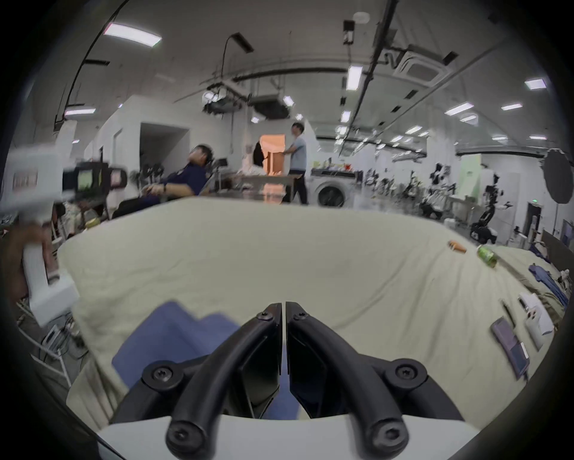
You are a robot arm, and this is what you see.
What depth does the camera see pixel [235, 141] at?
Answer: Around 6208 mm.
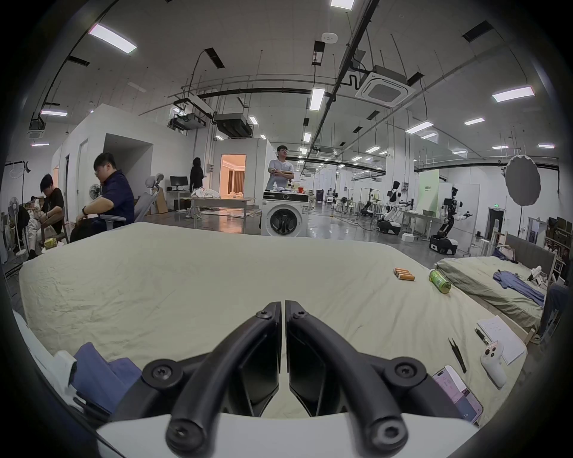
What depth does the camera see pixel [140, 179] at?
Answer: Around 4152 mm.
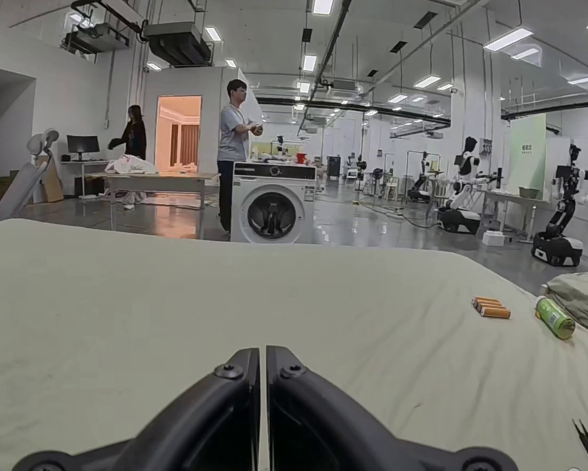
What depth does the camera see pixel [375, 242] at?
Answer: Around 3683 mm.
